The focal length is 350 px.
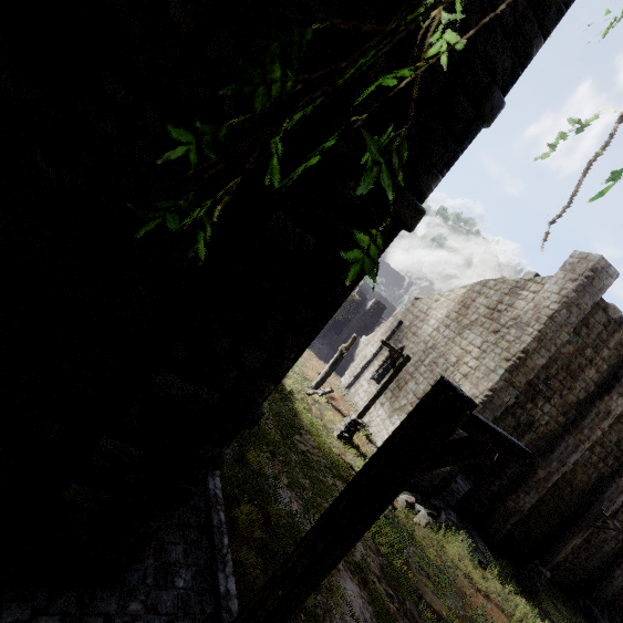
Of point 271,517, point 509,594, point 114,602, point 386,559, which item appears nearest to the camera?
point 114,602

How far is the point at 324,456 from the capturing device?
521 inches

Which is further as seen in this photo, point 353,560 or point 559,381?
point 559,381

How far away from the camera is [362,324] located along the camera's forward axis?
94.0ft

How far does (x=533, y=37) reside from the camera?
350 centimetres

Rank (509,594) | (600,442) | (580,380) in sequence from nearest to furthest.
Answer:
(509,594)
(580,380)
(600,442)

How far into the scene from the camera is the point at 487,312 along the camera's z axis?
17213 millimetres

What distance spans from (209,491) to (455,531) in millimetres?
12566

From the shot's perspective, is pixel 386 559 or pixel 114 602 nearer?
pixel 114 602

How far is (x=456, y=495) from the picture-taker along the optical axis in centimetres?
1839

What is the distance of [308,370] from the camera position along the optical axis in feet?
72.6

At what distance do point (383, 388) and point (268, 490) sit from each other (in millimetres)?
7448

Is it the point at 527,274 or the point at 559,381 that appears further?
the point at 527,274

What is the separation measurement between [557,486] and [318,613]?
1516 cm

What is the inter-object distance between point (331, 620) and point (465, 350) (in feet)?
42.4

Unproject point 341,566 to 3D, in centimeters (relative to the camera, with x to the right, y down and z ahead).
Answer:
(75, 629, 875)

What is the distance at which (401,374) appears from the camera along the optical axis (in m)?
20.3

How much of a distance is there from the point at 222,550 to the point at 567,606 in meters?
20.2

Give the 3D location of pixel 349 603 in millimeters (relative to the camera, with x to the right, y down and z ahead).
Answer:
(836, 6417, 7776)

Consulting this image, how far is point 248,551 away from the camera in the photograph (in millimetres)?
7381

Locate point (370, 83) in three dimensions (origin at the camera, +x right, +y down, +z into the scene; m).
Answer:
(0.53, -2.06, 3.18)

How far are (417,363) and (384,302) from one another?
25307 millimetres

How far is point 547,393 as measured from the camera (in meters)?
15.1
